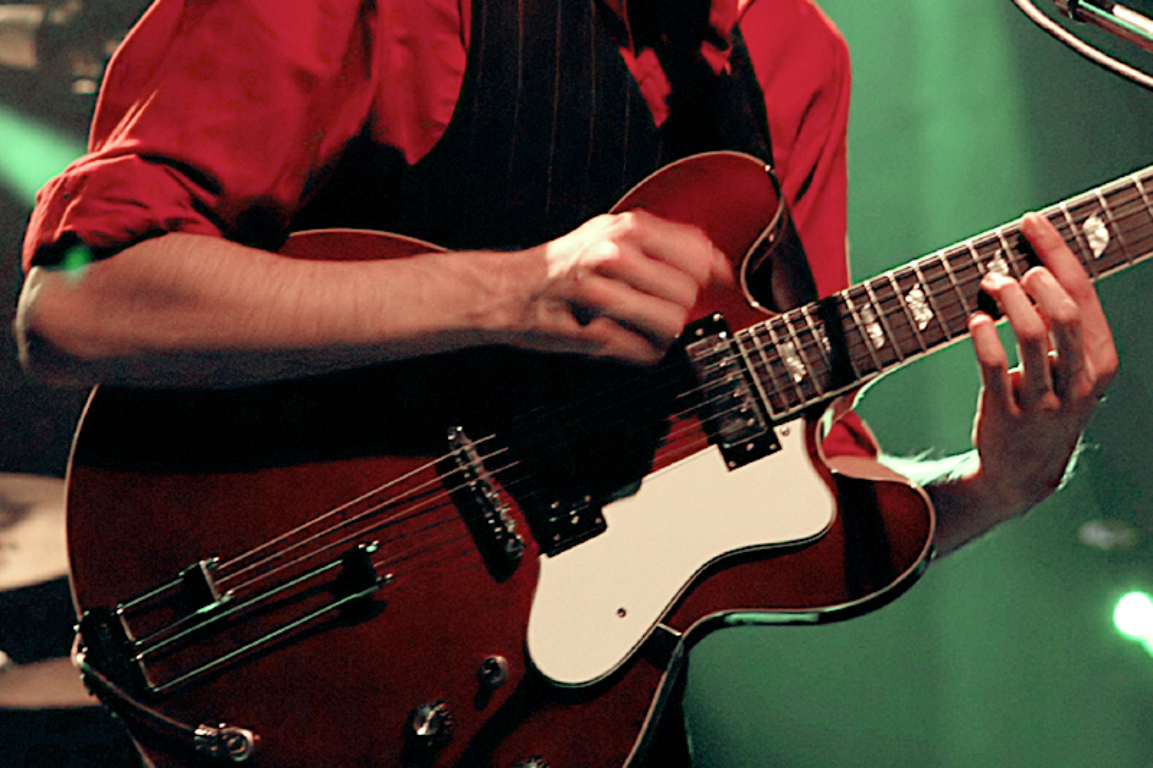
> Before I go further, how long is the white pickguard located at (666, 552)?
Approximately 20.1 centimetres
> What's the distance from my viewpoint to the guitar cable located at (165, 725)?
Approximately 49.2 centimetres
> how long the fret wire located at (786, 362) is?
Approximately 5.4 centimetres
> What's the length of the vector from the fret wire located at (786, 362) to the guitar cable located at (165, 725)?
Approximately 40.4 centimetres
